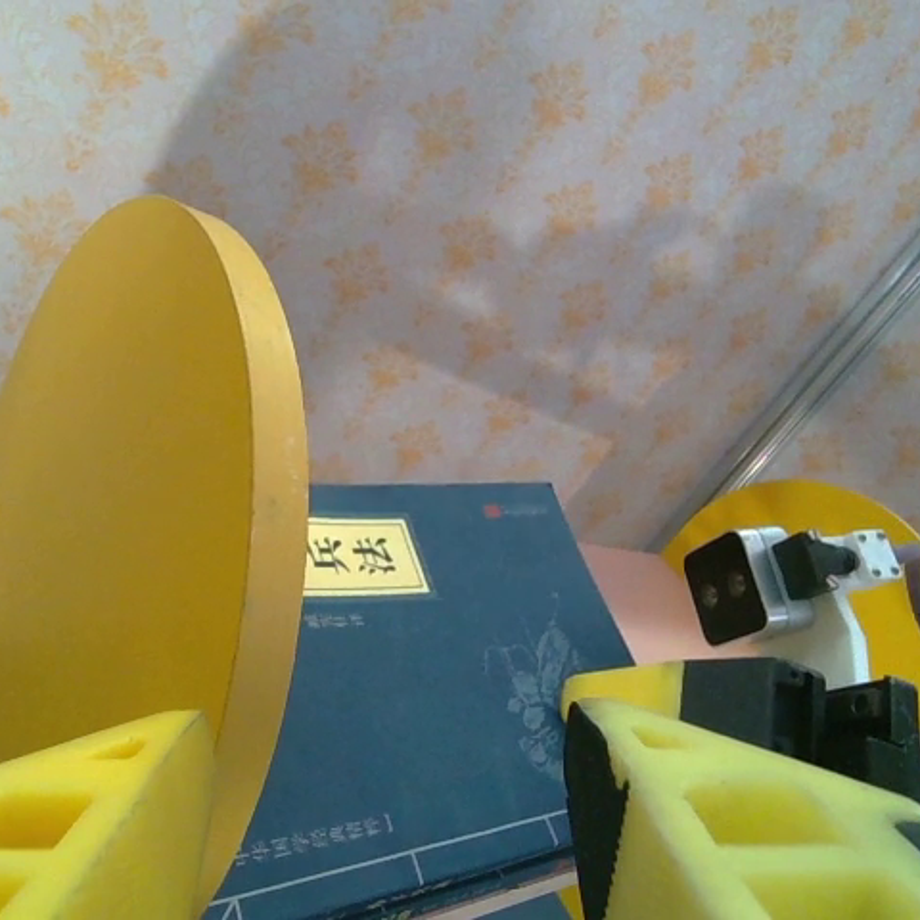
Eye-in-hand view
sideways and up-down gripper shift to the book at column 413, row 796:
right by 0.006 m and down by 0.101 m
